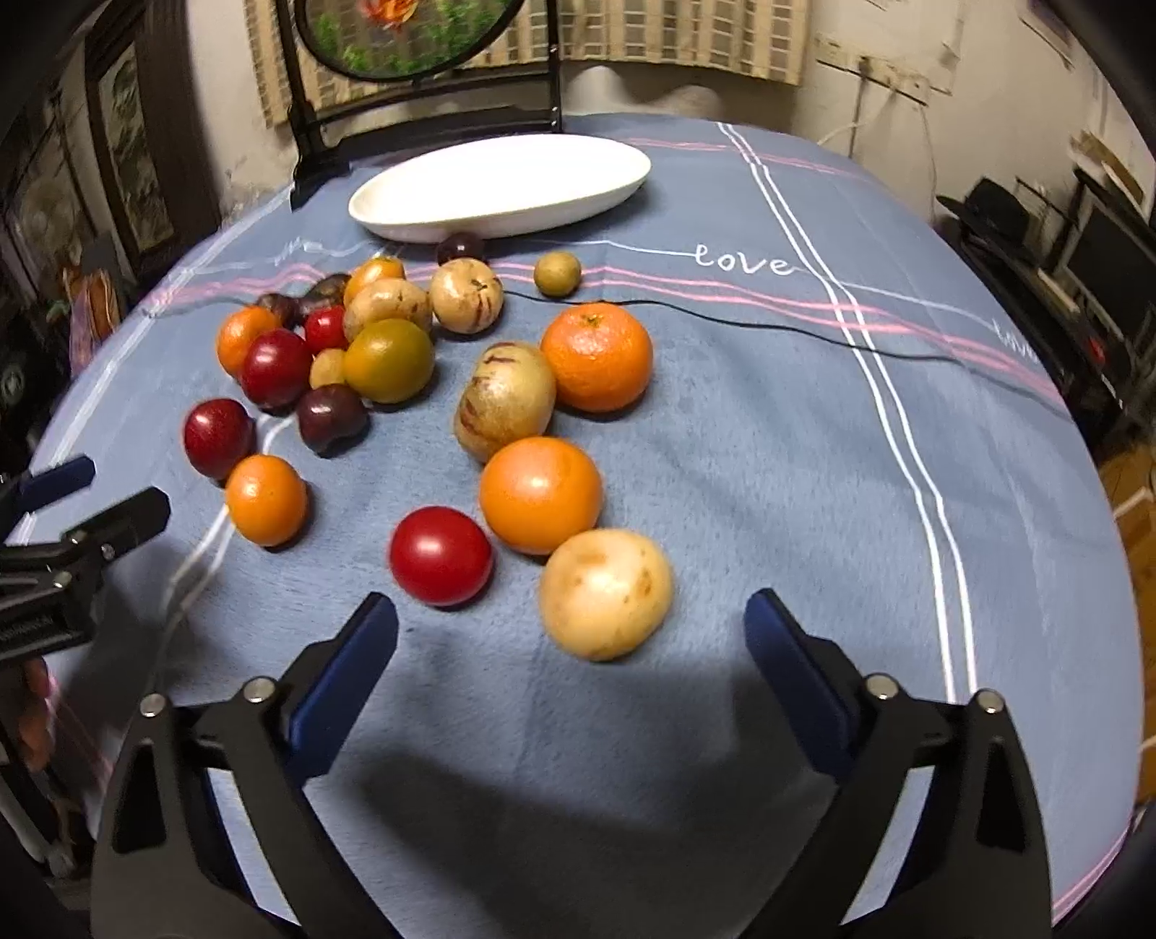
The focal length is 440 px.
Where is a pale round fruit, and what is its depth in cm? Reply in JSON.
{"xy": [605, 604], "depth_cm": 10.7}
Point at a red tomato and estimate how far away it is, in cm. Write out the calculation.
Pixel: (441, 555)
Endpoints: (403, 519), (478, 595)
Span in the image = sqrt((478 - 403)^2 + (595 - 519)^2) = 107 px
True span: about 3.3 cm
Distance = focal length * true span / span in the image = 440 * 3.3 / 107 = 13.6 cm
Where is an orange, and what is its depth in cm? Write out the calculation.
Pixel: (540, 495)
Endpoints: (488, 524), (593, 461)
Span in the image = sqrt((593 - 488)^2 + (524 - 461)^2) = 122 px
True span: about 3.8 cm
Distance = focal length * true span / span in the image = 440 * 3.8 / 122 = 13.7 cm
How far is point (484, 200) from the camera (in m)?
0.326
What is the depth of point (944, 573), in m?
0.125
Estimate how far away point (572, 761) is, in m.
0.108
